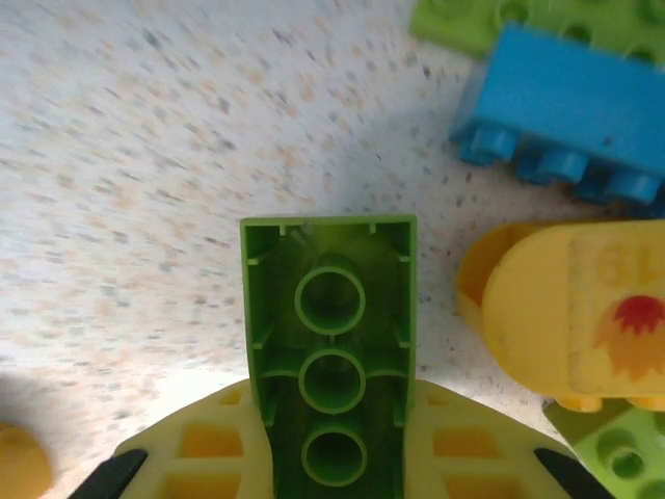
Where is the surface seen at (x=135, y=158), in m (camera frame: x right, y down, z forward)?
(-0.061, -0.029, 0.125)

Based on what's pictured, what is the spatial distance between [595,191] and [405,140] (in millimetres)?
50

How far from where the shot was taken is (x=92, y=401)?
0.14 m

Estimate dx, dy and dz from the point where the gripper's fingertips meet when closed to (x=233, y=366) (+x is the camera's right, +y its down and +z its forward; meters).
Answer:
(-0.033, 0.001, 0.035)

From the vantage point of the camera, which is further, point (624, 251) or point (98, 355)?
point (98, 355)

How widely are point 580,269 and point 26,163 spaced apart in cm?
16.0

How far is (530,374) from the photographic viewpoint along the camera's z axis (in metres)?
0.09

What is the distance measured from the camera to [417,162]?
0.384 ft

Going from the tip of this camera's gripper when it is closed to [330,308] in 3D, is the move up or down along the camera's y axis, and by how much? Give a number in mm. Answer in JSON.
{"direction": "up", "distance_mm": 23}

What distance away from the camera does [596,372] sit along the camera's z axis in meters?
0.09

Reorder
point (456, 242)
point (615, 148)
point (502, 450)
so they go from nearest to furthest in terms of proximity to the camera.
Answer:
1. point (502, 450)
2. point (615, 148)
3. point (456, 242)

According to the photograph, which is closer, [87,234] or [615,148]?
[615,148]

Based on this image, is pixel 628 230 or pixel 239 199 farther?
pixel 239 199

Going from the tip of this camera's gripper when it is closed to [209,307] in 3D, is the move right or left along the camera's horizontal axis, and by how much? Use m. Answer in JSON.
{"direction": "left", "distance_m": 0.040}

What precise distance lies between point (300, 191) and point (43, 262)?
88mm

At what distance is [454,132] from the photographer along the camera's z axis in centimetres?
10.5

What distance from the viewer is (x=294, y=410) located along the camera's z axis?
2.98 inches

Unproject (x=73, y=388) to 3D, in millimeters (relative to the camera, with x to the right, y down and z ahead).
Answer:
(-87, 45, 135)

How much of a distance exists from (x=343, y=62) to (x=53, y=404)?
14.5 cm

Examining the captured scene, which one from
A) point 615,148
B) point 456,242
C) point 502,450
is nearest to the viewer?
point 502,450

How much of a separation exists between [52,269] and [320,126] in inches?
3.88

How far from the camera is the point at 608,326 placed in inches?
3.36

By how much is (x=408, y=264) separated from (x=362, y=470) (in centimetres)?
3.9

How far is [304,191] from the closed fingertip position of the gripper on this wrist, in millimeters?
61

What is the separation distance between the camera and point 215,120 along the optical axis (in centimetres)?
12.1

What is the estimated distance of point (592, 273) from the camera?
0.09 m

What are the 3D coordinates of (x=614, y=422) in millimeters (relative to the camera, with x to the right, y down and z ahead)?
(69, 42, 99)
